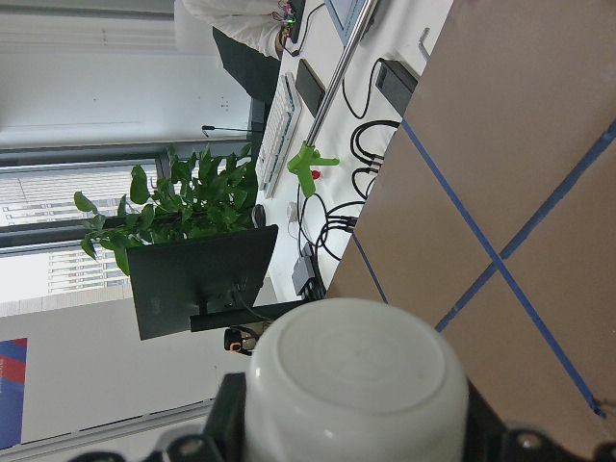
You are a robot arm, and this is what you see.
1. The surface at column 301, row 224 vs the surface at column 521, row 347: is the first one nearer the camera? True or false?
false
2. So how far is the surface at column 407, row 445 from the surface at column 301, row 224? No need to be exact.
The actual distance between the surface at column 407, row 445 and the surface at column 301, row 224 is close to 114cm.
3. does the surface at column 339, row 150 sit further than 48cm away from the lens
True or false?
true
